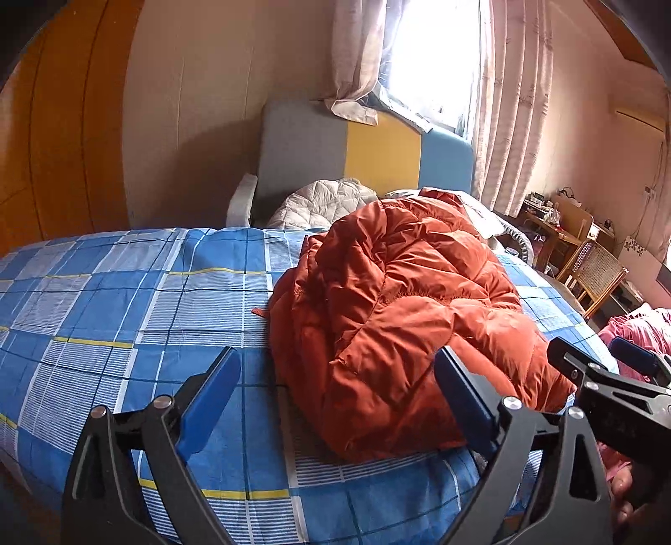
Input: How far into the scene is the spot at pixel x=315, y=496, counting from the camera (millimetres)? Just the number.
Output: 150
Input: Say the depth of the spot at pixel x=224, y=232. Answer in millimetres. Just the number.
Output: 489
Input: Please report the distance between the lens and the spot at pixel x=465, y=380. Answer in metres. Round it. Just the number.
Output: 0.08
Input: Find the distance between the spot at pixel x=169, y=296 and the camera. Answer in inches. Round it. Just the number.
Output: 12
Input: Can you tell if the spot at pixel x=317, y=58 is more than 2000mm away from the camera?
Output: No
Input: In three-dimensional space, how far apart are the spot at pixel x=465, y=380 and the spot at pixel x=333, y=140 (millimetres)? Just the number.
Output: 1120
